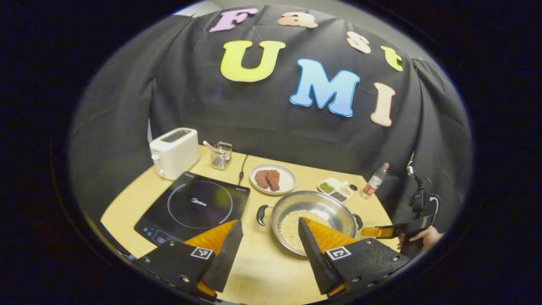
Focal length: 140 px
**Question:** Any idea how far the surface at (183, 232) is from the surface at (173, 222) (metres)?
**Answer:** about 0.048 m

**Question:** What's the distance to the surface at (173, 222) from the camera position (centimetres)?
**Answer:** about 25.6 cm

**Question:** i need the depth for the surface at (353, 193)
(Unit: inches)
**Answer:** about 23.8 in

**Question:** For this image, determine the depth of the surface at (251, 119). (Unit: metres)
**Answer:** about 0.743 m

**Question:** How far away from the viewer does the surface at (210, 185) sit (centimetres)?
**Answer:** about 44.3 cm

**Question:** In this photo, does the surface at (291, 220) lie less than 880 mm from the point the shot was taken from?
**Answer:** yep

